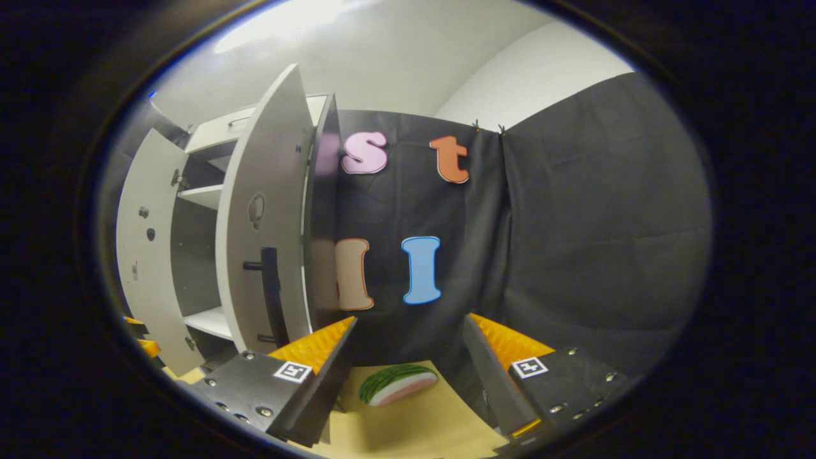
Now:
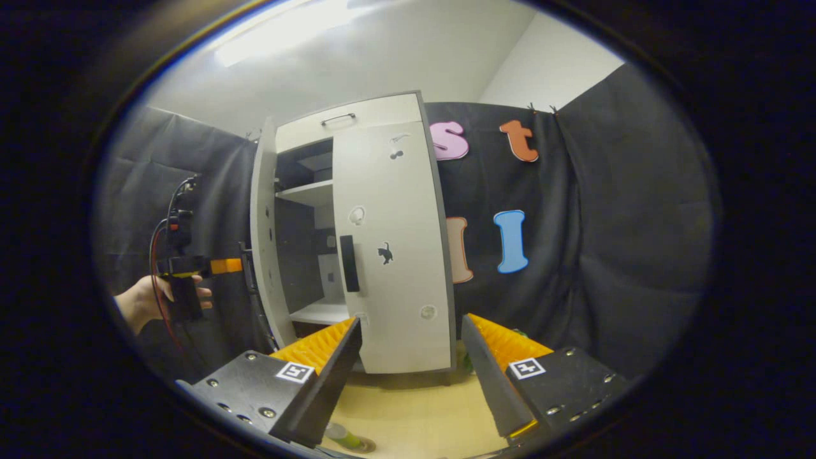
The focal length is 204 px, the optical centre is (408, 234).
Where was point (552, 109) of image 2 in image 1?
[499, 129]
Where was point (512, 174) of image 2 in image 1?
[432, 195]
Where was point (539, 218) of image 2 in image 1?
[458, 246]
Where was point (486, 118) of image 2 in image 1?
[417, 131]
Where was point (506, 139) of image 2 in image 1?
[434, 156]
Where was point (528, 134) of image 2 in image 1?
[462, 152]
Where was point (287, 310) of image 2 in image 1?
[180, 313]
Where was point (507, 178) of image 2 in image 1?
[425, 200]
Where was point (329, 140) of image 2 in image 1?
[233, 142]
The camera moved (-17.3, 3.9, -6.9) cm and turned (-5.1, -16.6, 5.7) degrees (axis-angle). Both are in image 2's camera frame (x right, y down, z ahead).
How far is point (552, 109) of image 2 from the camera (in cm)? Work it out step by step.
Same point in image 1: (499, 129)
Lens distortion: too large to triangulate
Estimated depth ≈ 81.7 cm
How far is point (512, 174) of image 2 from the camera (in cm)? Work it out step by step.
Same point in image 1: (432, 195)
Lens distortion: too large to triangulate
Estimated depth ≈ 82.9 cm
